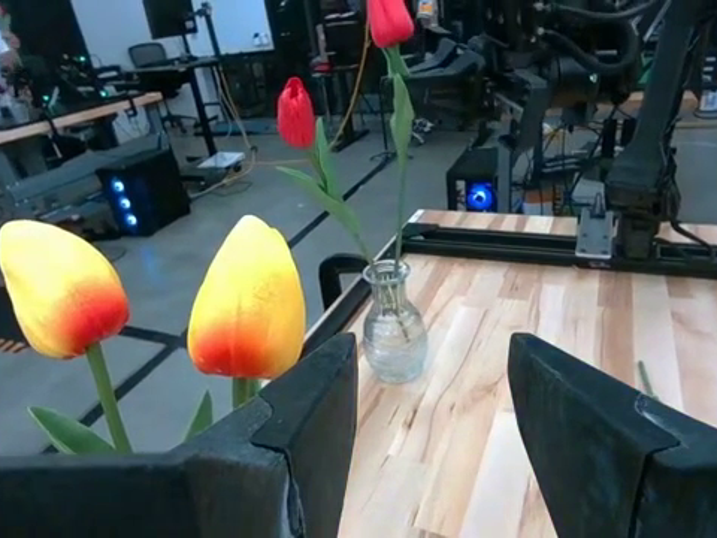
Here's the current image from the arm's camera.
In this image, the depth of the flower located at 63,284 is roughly 0.144 meters.
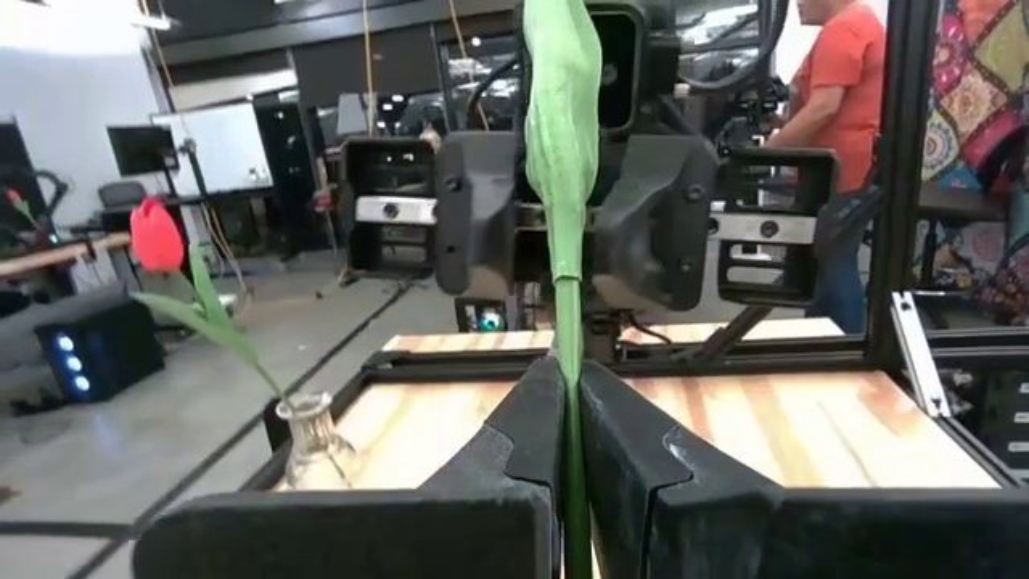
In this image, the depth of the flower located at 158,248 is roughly 0.366 meters.
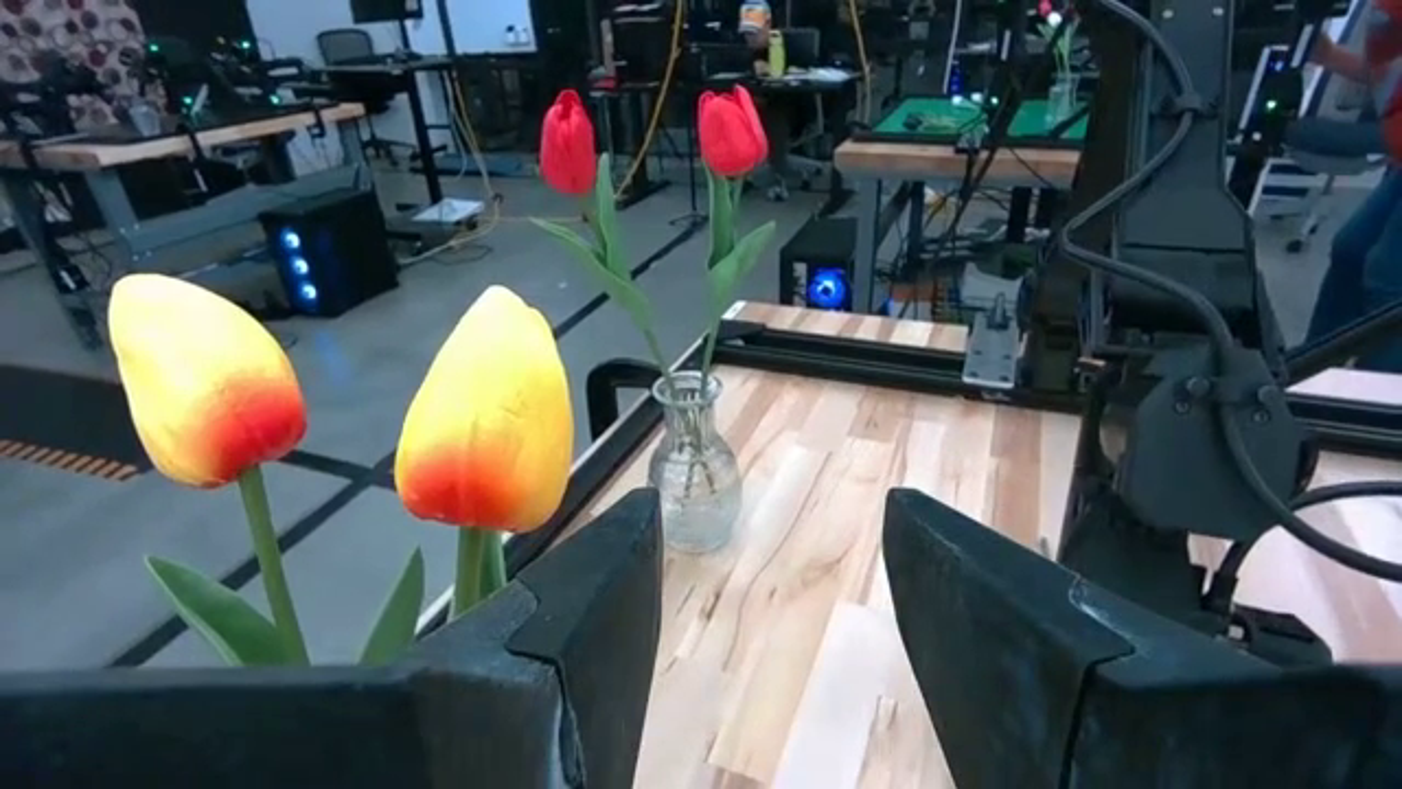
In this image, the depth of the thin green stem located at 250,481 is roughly 0.148 meters.
